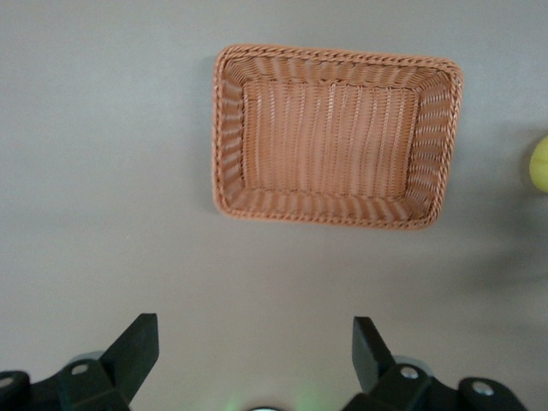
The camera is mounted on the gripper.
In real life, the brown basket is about 13.5 in long.
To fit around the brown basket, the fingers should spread 9.7 in.
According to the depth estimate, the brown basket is 21.0 in from the camera.
